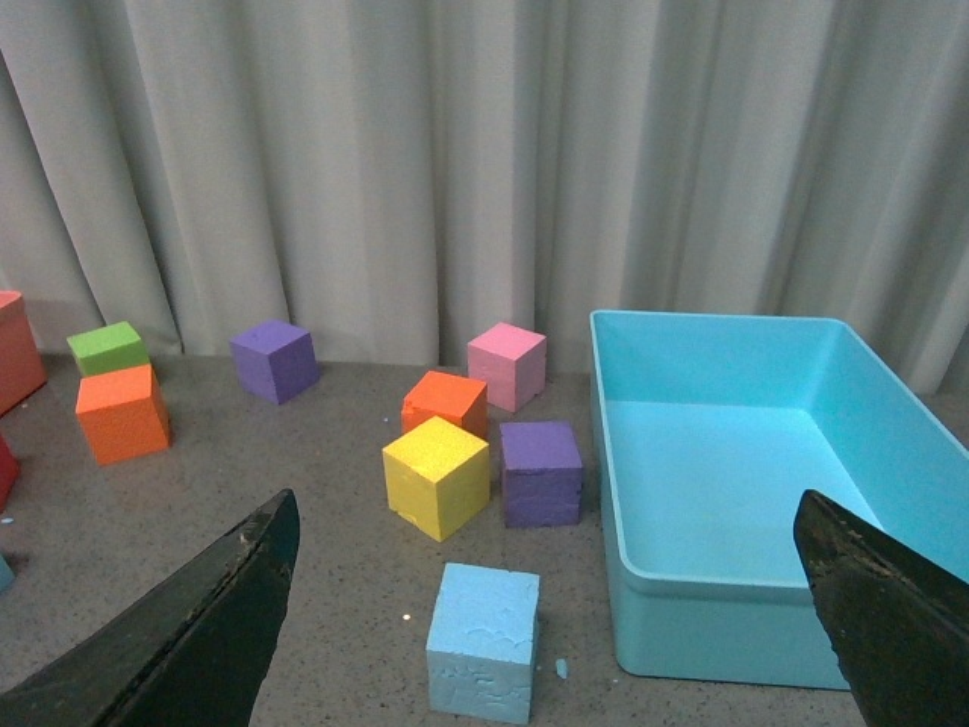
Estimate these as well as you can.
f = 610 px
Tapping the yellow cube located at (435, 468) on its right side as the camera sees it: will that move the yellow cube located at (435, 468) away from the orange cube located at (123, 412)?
no
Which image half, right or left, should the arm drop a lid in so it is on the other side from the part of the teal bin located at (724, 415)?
left
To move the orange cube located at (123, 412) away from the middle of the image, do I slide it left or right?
left
